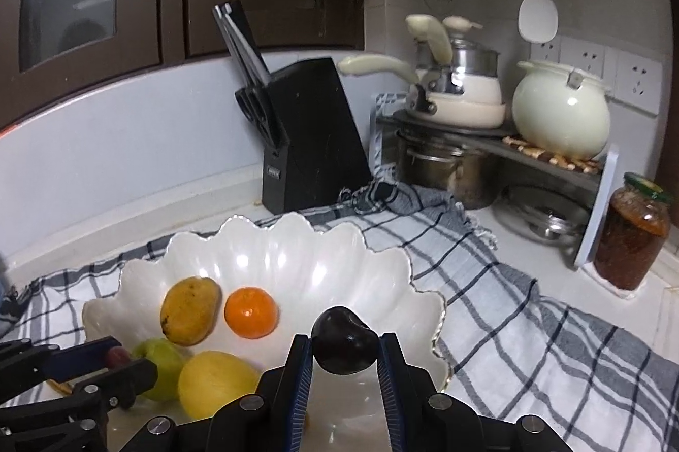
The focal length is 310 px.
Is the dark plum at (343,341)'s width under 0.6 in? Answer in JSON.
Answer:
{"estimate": false}
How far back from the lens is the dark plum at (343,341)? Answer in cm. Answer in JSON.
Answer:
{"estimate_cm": 11.2}
